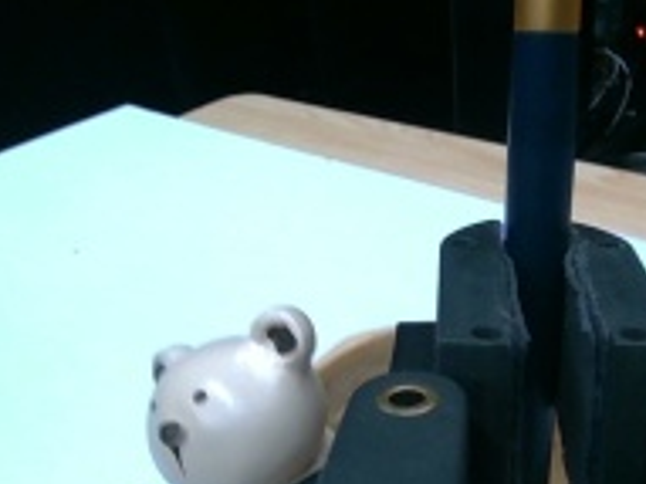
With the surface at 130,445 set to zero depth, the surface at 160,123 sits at 27 centimetres.
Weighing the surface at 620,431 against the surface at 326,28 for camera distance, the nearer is the surface at 620,431.
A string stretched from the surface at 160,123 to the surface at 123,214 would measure 13 centimetres.
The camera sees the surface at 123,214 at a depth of 41 centimetres.
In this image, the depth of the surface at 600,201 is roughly 37 centimetres.
